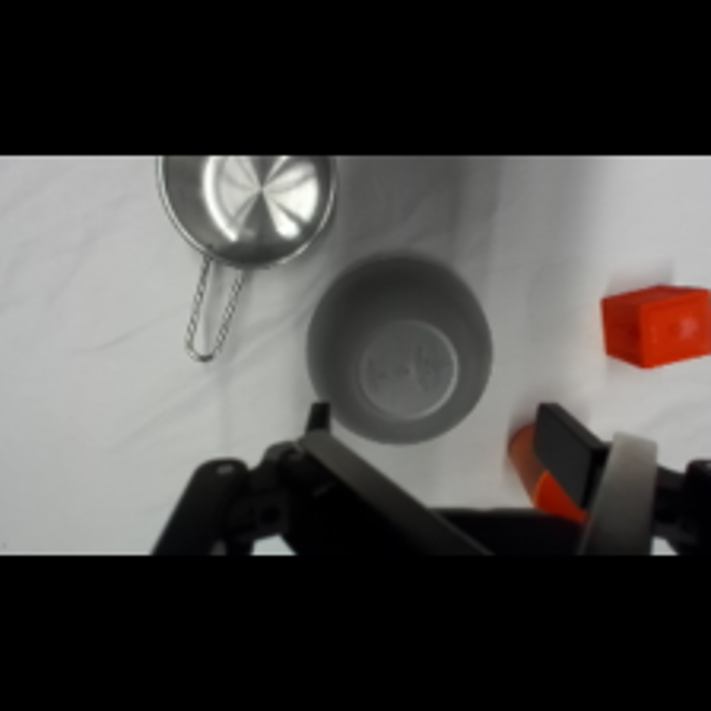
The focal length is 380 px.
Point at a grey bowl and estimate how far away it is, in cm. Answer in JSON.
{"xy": [401, 350], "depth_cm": 31.6}
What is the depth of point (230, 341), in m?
0.370
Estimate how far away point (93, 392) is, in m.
0.378
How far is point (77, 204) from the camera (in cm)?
34.1
